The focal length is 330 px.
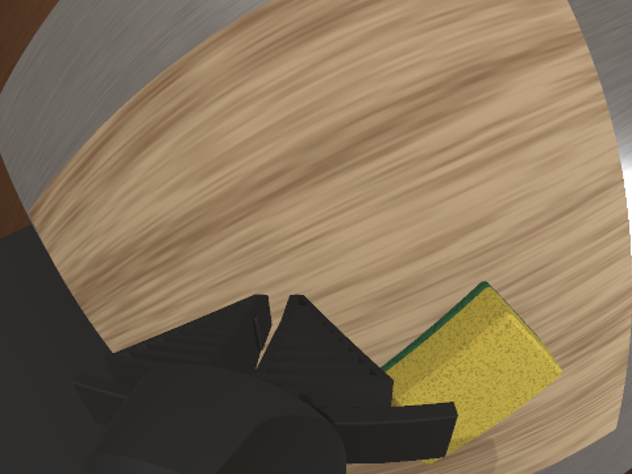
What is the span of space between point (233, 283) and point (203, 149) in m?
0.071

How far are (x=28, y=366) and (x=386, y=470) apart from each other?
489 mm

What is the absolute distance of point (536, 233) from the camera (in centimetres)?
14.2

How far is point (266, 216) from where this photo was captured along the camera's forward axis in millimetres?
156

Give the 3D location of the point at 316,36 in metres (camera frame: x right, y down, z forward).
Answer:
(-0.001, -0.089, 0.126)

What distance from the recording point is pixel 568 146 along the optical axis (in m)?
0.125

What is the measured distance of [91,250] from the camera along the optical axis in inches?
7.02

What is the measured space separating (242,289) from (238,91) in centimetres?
10.0

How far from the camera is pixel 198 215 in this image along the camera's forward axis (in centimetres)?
16.1

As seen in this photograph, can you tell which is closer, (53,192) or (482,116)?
(482,116)

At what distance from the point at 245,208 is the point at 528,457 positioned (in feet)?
1.034

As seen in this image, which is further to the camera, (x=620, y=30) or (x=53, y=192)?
(x=53, y=192)

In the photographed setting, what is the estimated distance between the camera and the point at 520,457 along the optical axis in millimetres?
205

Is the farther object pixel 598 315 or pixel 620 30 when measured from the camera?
pixel 598 315

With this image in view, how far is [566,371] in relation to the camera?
16.9 centimetres

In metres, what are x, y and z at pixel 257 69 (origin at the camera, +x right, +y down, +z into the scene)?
(-0.028, -0.076, 0.134)

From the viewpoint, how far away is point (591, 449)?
0.203 meters
